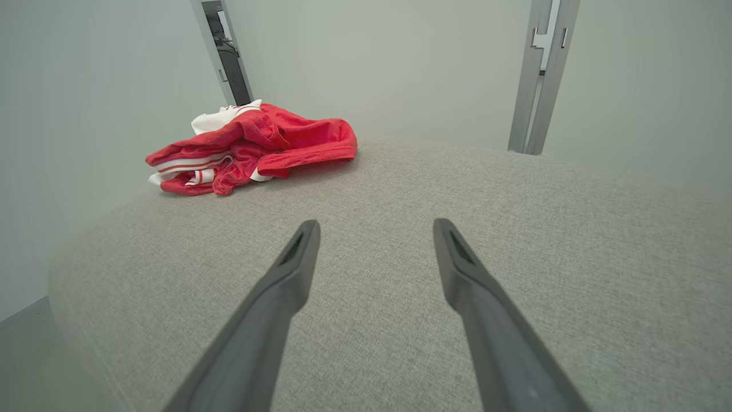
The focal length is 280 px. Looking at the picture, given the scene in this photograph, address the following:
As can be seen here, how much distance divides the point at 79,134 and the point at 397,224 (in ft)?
2.747

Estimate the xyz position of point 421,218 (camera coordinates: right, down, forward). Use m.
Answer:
(0.056, 0.013, 0.286)

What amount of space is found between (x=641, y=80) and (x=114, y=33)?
3.755 feet

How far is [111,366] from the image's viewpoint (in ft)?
0.733

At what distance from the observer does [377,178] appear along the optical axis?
364 millimetres

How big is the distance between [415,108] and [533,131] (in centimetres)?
30.2

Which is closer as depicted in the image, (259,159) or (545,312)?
(545,312)

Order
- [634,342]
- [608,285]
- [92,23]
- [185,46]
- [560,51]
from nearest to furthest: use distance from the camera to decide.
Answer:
1. [634,342]
2. [608,285]
3. [560,51]
4. [92,23]
5. [185,46]

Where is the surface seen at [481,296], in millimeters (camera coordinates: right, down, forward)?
(30, 24, 74)

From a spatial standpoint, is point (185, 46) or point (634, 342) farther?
point (185, 46)

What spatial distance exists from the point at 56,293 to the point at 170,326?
7.71 inches

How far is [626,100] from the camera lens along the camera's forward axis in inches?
20.65

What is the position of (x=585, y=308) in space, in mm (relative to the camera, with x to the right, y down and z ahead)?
(151, 70, 189)

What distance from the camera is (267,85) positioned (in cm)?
107.0

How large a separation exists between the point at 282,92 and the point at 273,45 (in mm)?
156

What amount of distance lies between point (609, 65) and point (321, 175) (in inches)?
22.88

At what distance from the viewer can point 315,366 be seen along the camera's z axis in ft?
0.620

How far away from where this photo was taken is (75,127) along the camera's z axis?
642mm

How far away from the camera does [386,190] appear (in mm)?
339

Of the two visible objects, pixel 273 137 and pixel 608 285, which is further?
pixel 273 137

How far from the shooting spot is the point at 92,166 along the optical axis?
2.266 ft

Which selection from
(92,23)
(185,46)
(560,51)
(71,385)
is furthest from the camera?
(185,46)

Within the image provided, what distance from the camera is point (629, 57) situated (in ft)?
1.611
